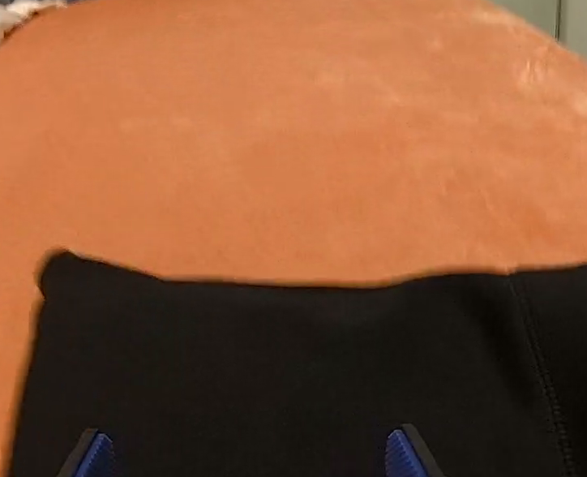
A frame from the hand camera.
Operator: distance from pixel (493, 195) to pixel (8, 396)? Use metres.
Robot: 0.395 metres
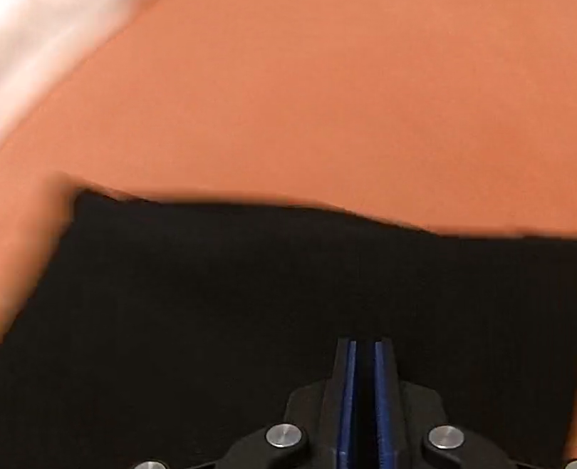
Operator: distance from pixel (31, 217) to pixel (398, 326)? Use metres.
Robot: 0.366 metres
